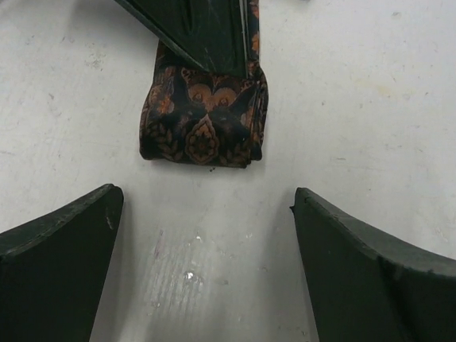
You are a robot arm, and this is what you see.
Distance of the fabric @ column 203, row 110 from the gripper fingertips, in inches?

1.5 in

